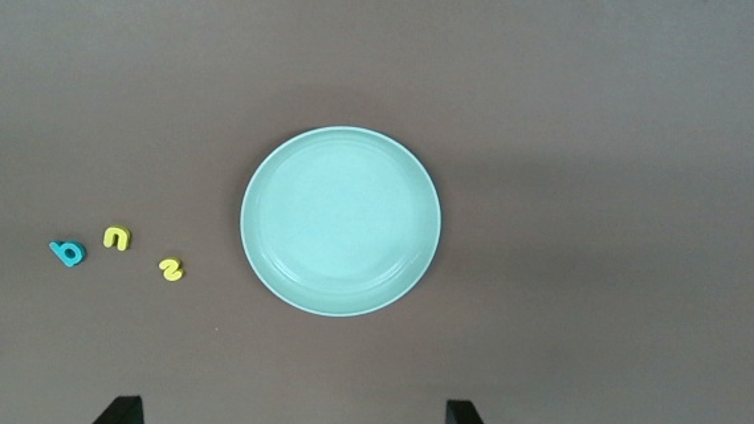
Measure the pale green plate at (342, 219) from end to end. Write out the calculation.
Real size ≈ 19.9 cm
Endpoints: (240, 221), (441, 221)
Size in pixels = 441 - 240 = 201 px
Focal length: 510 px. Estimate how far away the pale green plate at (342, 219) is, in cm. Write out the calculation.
Distance = focal length × real size / size in pixels = 510 × 19.9 / 201 = 50.5 cm
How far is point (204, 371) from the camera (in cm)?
59.0
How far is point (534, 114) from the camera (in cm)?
49.7
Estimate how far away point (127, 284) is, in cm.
55.4
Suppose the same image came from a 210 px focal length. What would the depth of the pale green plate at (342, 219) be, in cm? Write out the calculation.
Distance = focal length × real size / size in pixels = 210 × 19.9 / 201 = 20.8 cm
